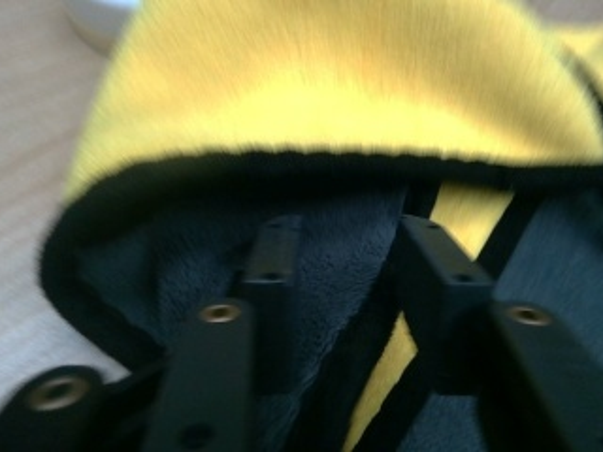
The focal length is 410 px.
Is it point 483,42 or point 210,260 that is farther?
point 483,42

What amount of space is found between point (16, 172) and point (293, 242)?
10.4 cm

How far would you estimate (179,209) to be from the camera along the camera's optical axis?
101 mm

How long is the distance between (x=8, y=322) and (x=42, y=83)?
91mm

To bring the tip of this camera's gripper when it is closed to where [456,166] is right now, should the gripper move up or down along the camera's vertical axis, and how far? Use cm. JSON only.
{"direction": "up", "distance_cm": 2.6}

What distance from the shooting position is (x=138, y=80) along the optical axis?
0.101 m

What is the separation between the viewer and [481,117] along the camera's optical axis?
5.08 inches

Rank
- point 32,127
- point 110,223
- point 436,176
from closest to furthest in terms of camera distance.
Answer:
point 110,223 → point 436,176 → point 32,127

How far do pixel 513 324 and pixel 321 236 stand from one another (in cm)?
5.3

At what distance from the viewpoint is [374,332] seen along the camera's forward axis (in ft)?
0.316

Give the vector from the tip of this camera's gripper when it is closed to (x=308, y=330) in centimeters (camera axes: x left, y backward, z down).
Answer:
(1.0, 2.0, 1.6)

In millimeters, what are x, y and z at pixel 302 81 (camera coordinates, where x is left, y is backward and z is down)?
(0, -119, -42)

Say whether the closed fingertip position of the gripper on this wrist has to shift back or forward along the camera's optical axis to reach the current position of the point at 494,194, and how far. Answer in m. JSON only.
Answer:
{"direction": "forward", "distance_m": 0.021}

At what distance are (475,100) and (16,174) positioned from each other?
5.93 inches

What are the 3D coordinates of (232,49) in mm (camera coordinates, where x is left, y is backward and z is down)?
(18, -107, -46)

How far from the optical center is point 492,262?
0.127m

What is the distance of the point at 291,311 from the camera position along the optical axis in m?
0.073

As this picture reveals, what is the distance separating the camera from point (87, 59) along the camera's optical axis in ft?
0.531

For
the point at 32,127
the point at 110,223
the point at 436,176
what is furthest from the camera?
the point at 32,127

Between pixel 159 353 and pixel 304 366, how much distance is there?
3.2cm

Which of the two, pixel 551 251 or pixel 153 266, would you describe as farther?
pixel 551 251

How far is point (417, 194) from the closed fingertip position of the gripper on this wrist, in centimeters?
3.2

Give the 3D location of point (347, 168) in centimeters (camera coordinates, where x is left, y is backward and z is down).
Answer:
(-1.2, -10.8, -1.5)

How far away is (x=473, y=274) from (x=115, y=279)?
0.251 ft

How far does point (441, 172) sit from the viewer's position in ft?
0.399

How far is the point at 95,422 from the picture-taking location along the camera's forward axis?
0.173ft

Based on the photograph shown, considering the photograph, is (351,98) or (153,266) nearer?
(153,266)
